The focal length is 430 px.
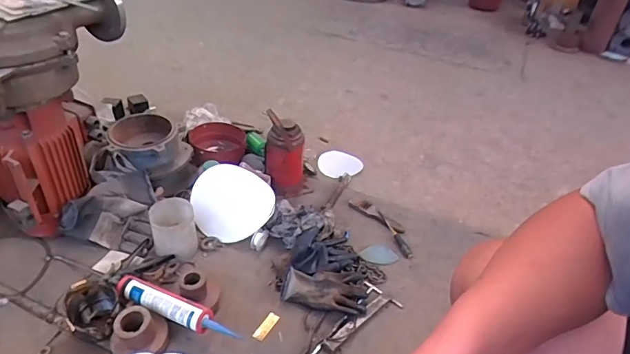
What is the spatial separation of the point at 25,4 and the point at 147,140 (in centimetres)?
56.7

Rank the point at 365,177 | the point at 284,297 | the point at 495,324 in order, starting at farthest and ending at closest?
the point at 365,177 > the point at 284,297 > the point at 495,324

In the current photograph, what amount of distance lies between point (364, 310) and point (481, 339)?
0.73 metres

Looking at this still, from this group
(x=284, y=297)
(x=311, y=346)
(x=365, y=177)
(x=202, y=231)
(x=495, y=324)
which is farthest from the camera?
(x=365, y=177)

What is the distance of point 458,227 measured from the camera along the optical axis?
1.42m

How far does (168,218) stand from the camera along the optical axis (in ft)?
3.99

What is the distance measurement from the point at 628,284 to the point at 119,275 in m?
1.07

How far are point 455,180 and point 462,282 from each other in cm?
116.2

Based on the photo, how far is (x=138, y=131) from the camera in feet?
4.62

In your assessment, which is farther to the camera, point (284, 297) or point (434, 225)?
point (434, 225)

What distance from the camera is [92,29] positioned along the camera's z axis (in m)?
1.15

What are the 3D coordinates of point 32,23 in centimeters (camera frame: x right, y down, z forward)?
(-60.5, -32.9, 91.4)

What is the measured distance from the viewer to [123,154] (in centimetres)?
125.6

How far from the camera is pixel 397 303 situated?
1111mm

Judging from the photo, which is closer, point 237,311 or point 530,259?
point 530,259

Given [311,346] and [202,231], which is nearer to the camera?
[311,346]

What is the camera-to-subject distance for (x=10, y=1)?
0.93 m

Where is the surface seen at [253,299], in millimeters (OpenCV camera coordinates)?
(-157, 315, 1100)

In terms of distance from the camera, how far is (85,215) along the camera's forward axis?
1.16 metres

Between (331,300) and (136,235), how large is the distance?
59.1 centimetres

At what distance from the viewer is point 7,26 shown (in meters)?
0.88

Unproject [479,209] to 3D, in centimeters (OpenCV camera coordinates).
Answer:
(58.3, 11.6, 151.4)

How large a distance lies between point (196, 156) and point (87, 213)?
471 mm
